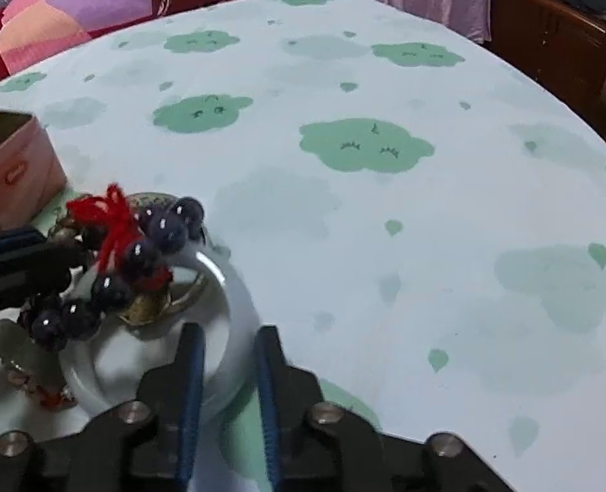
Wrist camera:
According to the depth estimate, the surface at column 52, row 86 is 28 cm from the camera.
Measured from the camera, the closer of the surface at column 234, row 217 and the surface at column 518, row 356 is the surface at column 518, row 356.
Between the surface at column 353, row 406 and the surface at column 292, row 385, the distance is 4 cm.
